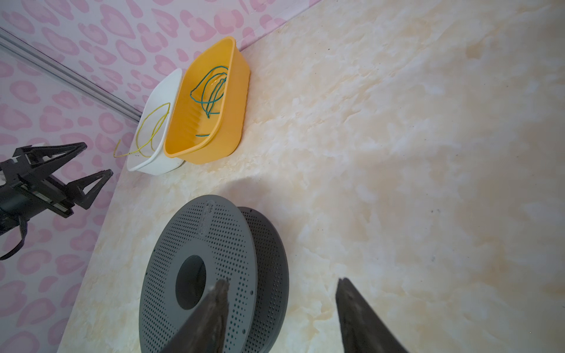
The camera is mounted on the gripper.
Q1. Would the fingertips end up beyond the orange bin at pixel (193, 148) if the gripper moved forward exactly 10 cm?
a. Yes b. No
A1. b.

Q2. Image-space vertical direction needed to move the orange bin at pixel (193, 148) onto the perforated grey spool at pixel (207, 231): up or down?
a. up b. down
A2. b.

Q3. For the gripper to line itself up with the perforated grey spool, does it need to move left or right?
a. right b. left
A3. b.

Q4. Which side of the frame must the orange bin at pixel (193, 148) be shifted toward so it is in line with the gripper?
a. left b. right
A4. b.

